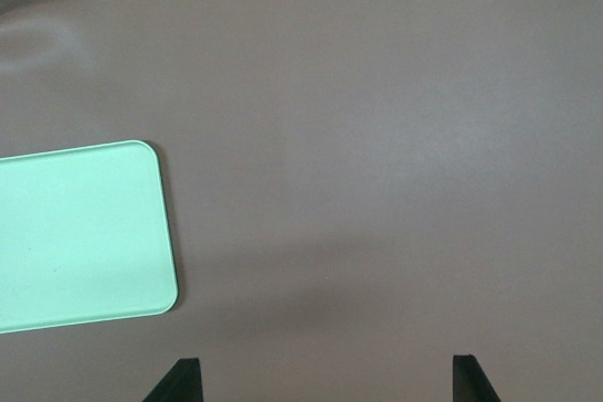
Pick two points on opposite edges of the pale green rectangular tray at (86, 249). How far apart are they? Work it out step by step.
Physical size ~ 26.5 cm
Opposite edges: (69, 149), (90, 320)
Apparent size = sqrt((90 - 69)**2 + (320 - 149)**2) = 172 px
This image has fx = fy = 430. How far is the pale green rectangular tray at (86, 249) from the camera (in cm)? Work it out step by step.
Depth = focal length * physical size / apparent size = 430 * 26.5 / 172 = 66.2 cm
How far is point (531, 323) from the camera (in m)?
0.635
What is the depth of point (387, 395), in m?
0.649
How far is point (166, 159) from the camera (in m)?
0.643
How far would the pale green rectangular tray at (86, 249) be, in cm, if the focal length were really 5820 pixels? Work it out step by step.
Depth = focal length * physical size / apparent size = 5820 * 26.5 / 172 = 896.7 cm
